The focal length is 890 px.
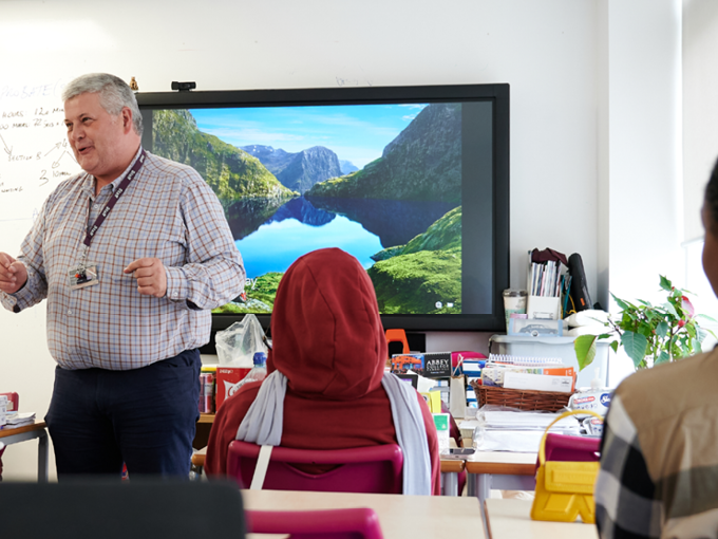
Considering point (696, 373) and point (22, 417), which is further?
point (22, 417)

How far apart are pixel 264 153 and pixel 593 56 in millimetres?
1409

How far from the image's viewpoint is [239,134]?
145 inches

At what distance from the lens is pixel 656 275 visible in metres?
3.70

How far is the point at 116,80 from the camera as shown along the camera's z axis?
205cm

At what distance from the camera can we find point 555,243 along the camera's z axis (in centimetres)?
387

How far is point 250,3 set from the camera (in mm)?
3870

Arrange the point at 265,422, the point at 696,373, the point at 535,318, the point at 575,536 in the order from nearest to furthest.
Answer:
the point at 696,373, the point at 575,536, the point at 265,422, the point at 535,318

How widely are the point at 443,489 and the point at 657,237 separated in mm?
1918

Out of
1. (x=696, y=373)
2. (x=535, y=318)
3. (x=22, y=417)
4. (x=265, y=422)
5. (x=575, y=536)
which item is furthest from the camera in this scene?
(x=535, y=318)

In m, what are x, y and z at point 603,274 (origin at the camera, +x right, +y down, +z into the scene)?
(0.94, 0.02, 3.81)

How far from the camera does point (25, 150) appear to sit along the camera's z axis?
12.1ft

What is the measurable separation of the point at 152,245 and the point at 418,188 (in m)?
1.90

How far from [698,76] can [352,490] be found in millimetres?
2490

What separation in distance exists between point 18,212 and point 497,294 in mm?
2033

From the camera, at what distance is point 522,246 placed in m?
3.85

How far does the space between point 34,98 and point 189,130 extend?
735 millimetres

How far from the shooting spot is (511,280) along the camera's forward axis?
12.6 ft

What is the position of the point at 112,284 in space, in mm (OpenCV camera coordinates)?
(-543, 34, 1917)

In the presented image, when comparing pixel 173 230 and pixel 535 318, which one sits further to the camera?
pixel 535 318

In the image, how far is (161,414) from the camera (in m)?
1.90

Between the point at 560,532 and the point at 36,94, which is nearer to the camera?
the point at 560,532

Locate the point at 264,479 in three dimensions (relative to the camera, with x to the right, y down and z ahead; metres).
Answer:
(-0.18, 0.40, 1.70)
